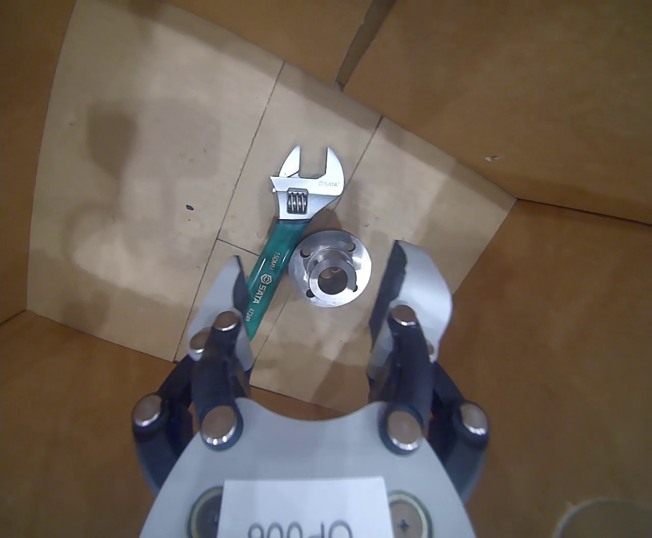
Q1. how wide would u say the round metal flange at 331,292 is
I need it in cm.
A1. 5.1 cm.

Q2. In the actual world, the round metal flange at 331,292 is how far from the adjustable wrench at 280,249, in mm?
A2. 43 mm.

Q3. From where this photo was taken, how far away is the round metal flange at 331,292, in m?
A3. 0.158 m.

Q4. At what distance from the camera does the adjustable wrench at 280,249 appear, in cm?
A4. 15.6 cm.

